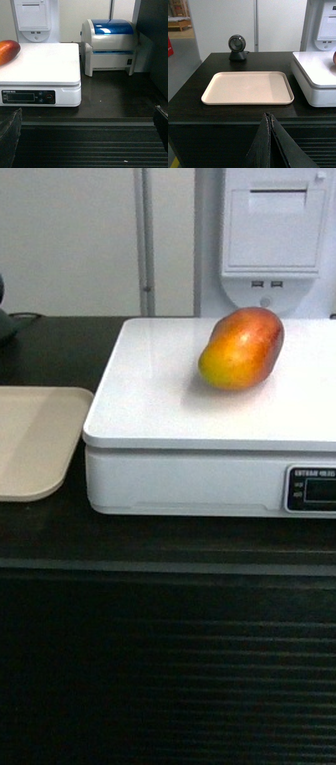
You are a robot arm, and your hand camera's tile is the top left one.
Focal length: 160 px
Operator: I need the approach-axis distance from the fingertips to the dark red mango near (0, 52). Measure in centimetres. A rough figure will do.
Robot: Approx. 33 centimeters
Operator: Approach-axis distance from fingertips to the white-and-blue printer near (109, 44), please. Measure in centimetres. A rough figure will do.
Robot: Approx. 42 centimeters
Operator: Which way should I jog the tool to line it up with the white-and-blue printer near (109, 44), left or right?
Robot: Right
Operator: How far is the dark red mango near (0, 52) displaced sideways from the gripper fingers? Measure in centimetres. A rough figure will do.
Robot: Left by 20 centimeters
